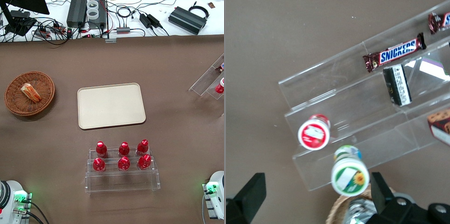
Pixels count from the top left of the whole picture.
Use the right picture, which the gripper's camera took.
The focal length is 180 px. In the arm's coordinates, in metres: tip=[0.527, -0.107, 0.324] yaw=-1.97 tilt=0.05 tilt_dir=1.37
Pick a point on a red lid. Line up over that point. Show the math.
Red lid: pixel (313, 132)
Spot straight below the gripper: (330, 128)
Offset right in the picture ≈ -0.028 m
Offset up in the picture ≈ -0.005 m
Picture right, in the arm's axes = (cos(yaw), sin(yaw)) = (cos(-1.97), sin(-1.97)) = (-0.389, -0.921)
Picture up, in the arm's axes = (-sin(yaw), cos(yaw)) = (0.921, -0.389)
Move = offset right × picture right + offset up × picture up = -0.028 × (-0.389, -0.921) + (-0.005) × (0.921, -0.389) = (0.006, 0.028) m
Target = tip + move = (0.527, -0.107) + (0.006, 0.028) = (0.533, -0.079) m
Distance to move = √(0.006² + 0.028²) = 0.029 m
Lined up before moving (within 0.02 m)? 0.029 ≥ 0.02, so no
